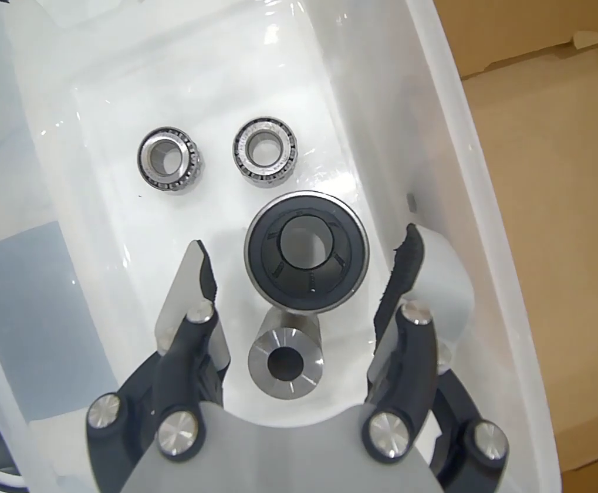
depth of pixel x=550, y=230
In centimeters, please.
Looks like 17.1 cm.
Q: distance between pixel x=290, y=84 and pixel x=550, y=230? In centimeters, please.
Best guess: 19.0 cm.
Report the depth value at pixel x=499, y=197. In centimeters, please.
About 17.1 cm from the camera.
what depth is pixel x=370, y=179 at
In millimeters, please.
Depth: 170 mm.
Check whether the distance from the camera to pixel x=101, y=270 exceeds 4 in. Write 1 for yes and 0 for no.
1
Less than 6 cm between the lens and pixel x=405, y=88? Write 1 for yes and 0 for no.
0
